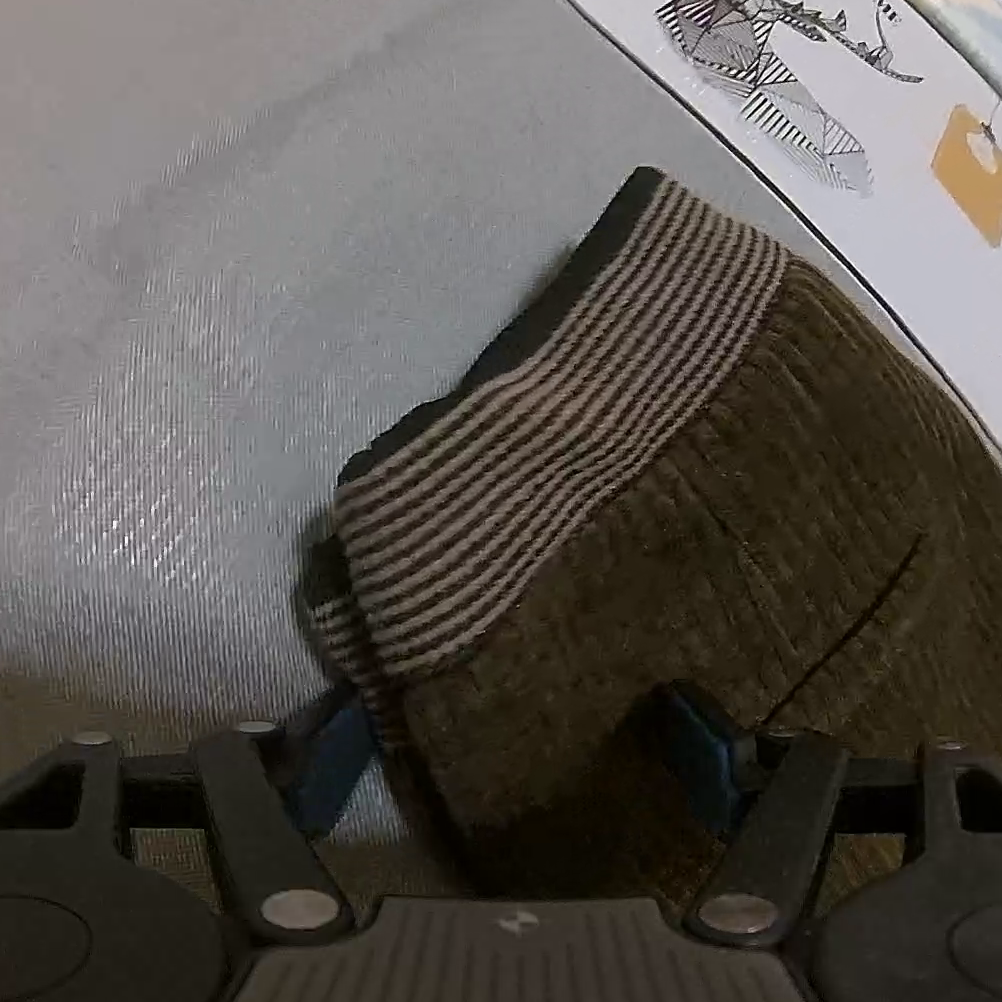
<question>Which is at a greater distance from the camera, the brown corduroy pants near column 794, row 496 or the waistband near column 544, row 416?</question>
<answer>The brown corduroy pants</answer>
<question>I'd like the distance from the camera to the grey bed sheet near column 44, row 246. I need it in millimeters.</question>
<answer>152 mm</answer>
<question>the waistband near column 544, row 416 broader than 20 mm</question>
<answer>Yes</answer>
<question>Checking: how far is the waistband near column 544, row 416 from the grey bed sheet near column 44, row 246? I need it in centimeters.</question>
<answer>13.6 cm</answer>
